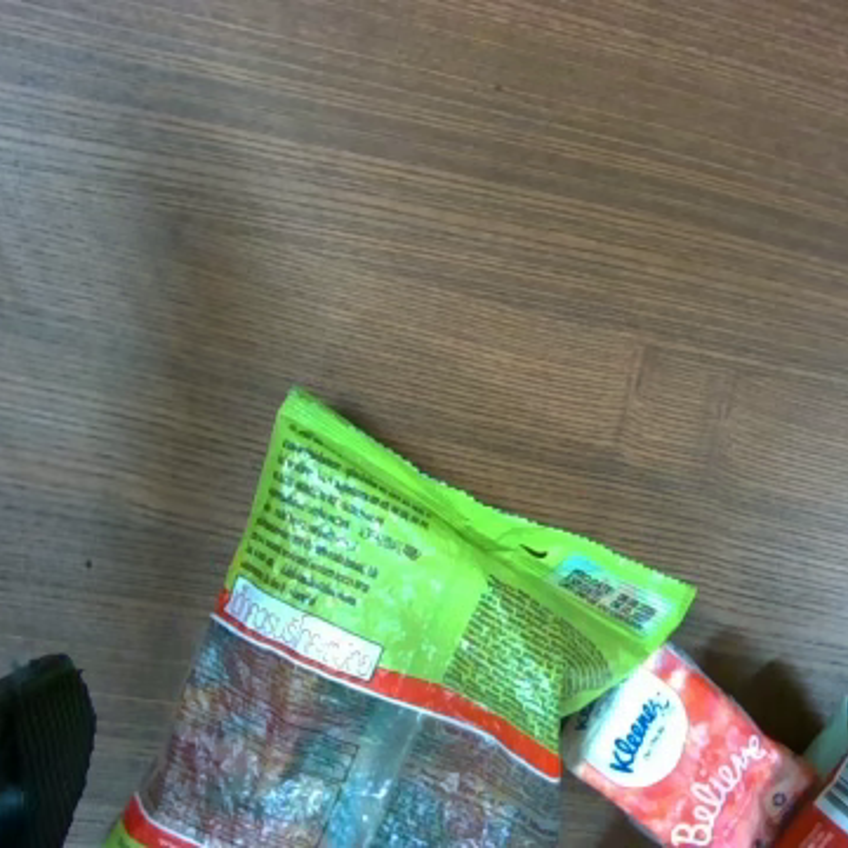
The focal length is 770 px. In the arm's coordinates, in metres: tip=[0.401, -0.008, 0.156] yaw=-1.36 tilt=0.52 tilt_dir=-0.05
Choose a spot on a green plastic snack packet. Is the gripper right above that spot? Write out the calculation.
Green plastic snack packet: pixel (429, 623)
Spot straight below the gripper: (405, 559)
Gap right in the picture ≈ 0.008 m
Gap up in the picture ≈ -0.018 m
Picture right, in the arm's axes = (cos(yaw), sin(yaw)) = (cos(-1.36), sin(-1.36)) = (0.209, -0.978)
Picture up, in the arm's axes = (-sin(yaw), cos(yaw)) = (0.978, 0.209)
Move = gap right × picture right + gap up × picture up = 0.008 × (0.209, -0.978) + (-0.018) × (0.978, 0.209) = (-0.016, -0.012) m
Target = tip + move = (0.401, -0.008) + (-0.016, -0.012) = (0.385, -0.020) m
Distance to move = √((-0.016)² + (-0.012)²) = 0.02000 m
Lined up (within 0.02 m)? 0.02000 ≥ 0.02, so no
